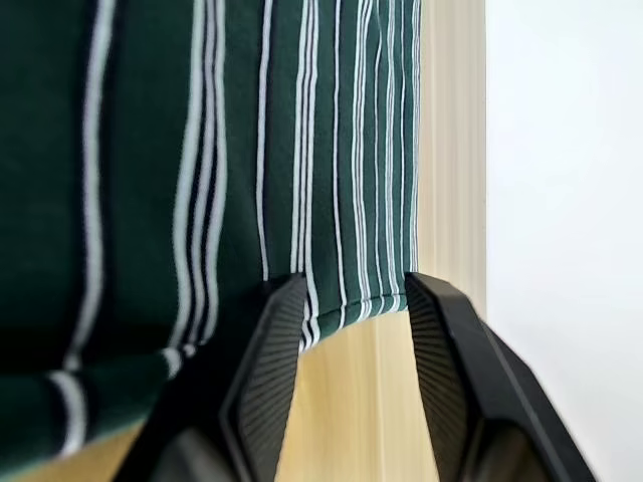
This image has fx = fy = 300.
Taking depth into account, what's the distance between the point at (x=346, y=259) and the point at (x=400, y=119)? Give it in centimeters.
=> 10.8 cm
What's the depth to the point at (x=262, y=36)? Give it in centimeters.
=> 9.4 cm
Seen from the camera, which is farther off, the point at (x=142, y=69) or the point at (x=400, y=119)?
=> the point at (x=400, y=119)
Checking: how far is the point at (x=219, y=263) from my camera right now? Give it in centimeters.
=> 8.3 cm
Is distance camera to the point at (x=476, y=337) smaller than 5 cm?
=> no
For my depth test, please say which of the point at (x=346, y=259) and the point at (x=283, y=371) is the farther object.
=> the point at (x=346, y=259)
What's the distance between the point at (x=219, y=263) and the point at (x=262, y=36)? Give it in centimeters.
=> 7.1 cm
distance from the point at (x=283, y=371) to the point at (x=142, y=69)? Give it in centimeters.
=> 7.5 cm
